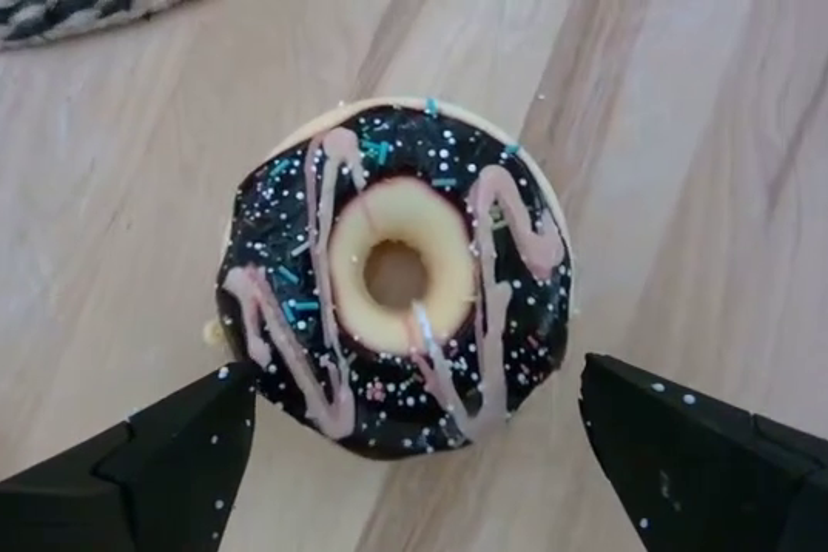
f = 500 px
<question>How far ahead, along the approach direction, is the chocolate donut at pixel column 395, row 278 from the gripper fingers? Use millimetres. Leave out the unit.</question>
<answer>6</answer>
